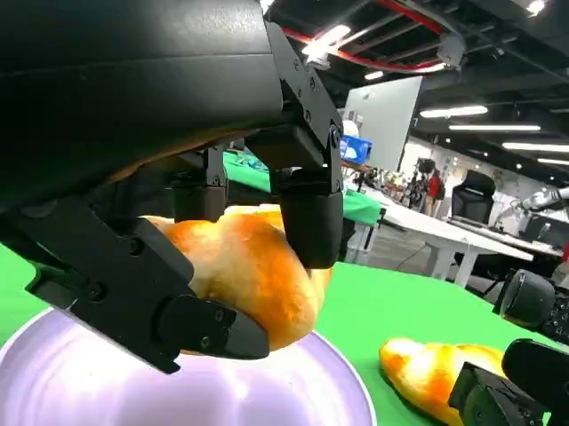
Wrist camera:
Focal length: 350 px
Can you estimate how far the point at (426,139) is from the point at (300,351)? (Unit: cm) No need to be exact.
615 centimetres.
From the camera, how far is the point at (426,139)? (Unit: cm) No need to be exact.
581 centimetres.
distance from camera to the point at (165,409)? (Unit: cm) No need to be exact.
19 centimetres.
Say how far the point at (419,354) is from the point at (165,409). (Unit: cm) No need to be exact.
18 centimetres.
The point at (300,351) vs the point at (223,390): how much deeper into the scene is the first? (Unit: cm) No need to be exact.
5 centimetres.
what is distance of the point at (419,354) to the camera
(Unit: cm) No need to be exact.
26 centimetres.
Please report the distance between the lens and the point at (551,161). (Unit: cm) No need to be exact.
556 centimetres.
